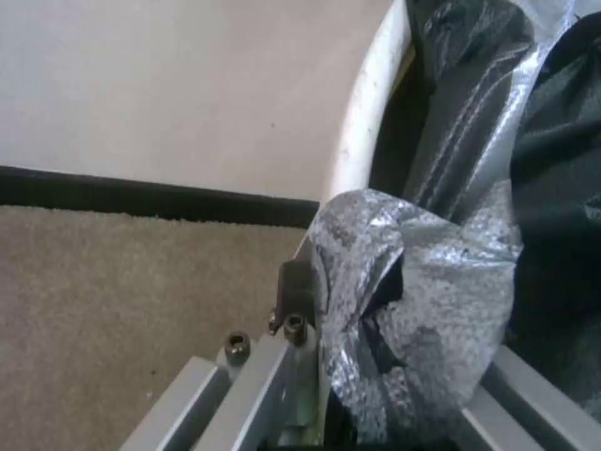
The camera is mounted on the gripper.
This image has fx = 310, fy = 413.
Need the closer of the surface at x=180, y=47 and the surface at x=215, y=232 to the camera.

The surface at x=180, y=47

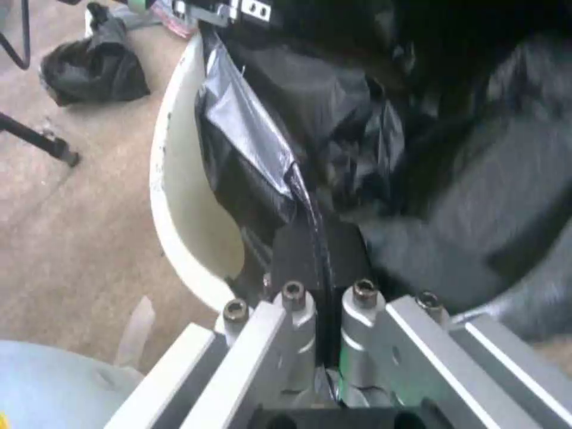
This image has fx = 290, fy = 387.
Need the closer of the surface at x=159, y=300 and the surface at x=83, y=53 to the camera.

The surface at x=159, y=300

